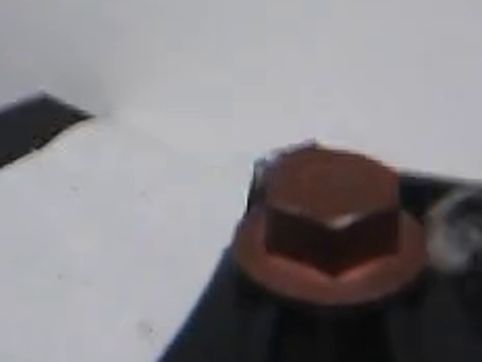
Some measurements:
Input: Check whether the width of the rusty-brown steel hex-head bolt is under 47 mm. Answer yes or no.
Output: yes
